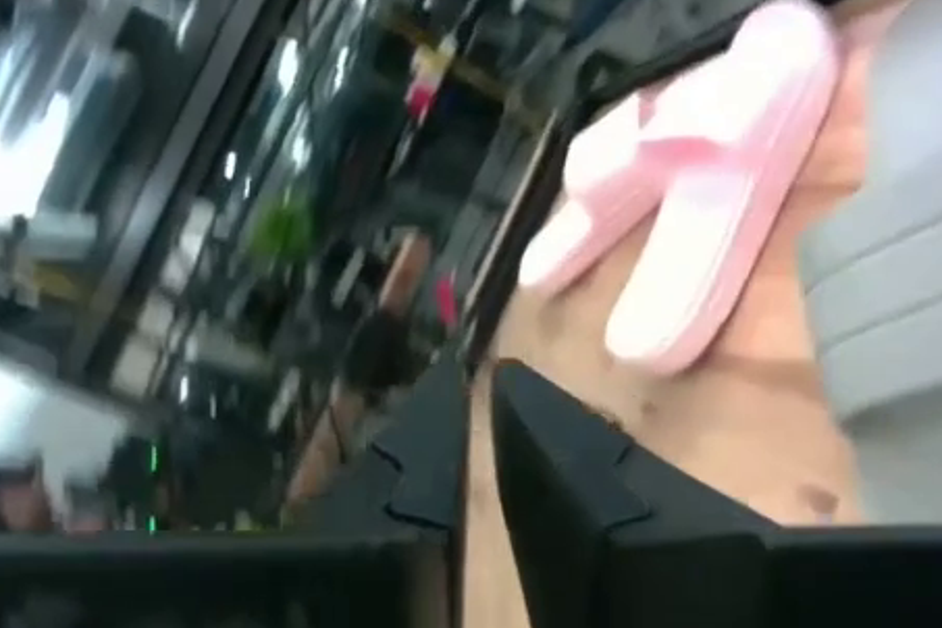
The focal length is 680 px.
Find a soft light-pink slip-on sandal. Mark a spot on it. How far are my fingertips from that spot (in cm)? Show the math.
Where the fingertips would meet: pixel (496, 382), depth: about 10.9 cm
Soft light-pink slip-on sandal: pixel (726, 192), depth: about 38.9 cm
Forward = object depth - fingertip depth = 38.9 - 10.9 = 28.0 cm
Right of the fingertips: about 15.9 cm
Down from the fingertips: about -6.1 cm
Straight-line distance = sqrt(forward^2 + right^2 + down^2) = sqrt(28.0^2 + 15.9^2 + (-6.1)^2) = 32.8 cm
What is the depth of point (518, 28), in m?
4.93
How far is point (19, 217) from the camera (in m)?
3.31
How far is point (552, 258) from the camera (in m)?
0.61
